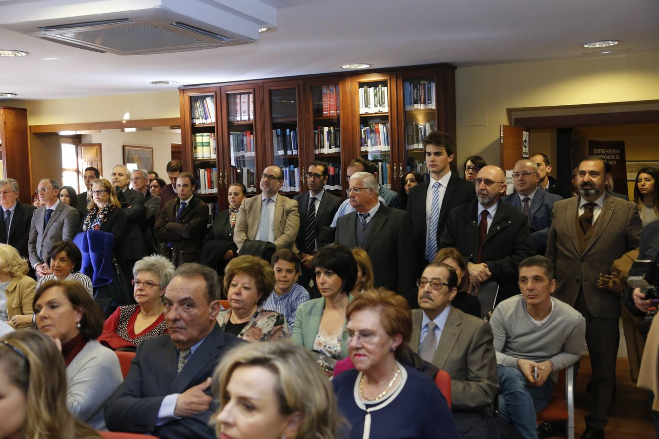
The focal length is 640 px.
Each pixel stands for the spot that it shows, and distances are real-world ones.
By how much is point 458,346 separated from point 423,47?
150 inches

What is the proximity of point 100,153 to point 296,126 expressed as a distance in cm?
582

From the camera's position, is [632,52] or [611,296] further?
[632,52]

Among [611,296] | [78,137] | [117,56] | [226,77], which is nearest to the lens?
[611,296]

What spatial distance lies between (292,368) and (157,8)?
111 inches

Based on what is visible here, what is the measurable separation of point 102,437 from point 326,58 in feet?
16.5

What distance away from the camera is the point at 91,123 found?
29.0 feet

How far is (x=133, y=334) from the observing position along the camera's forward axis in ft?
11.1

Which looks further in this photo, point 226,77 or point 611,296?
point 226,77

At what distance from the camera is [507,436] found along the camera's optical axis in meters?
2.54

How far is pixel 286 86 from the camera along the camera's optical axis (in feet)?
23.8

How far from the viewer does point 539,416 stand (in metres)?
3.12

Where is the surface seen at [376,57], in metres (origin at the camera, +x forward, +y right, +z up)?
(6.31, 0.47, 1.60)

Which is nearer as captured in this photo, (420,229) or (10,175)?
(420,229)

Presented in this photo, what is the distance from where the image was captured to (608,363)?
12.7 feet

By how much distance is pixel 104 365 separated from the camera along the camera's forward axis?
238cm

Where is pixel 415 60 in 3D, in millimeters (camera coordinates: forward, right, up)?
(6516, 879, 1621)

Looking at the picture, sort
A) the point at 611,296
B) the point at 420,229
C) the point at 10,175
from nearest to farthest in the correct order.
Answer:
the point at 611,296
the point at 420,229
the point at 10,175

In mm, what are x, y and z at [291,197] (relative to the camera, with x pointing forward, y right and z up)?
(7371, -442, 256)

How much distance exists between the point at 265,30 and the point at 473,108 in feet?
9.78

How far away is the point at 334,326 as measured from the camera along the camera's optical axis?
3.16 meters

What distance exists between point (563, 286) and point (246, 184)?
4.36 metres

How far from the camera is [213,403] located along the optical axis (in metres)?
2.22
